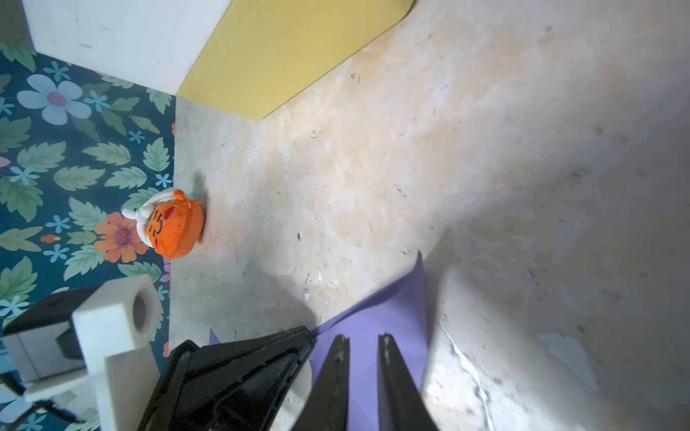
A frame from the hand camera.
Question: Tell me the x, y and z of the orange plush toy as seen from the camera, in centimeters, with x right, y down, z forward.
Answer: (-26.4, 1.2, 34.0)

